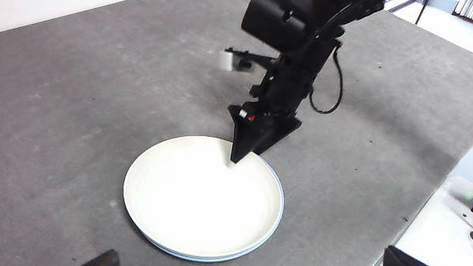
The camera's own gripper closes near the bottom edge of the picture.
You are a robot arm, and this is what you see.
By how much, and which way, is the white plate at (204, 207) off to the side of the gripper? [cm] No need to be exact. left: 7 cm
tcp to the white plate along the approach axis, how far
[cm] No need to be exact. about 32 cm
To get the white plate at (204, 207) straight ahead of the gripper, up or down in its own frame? down
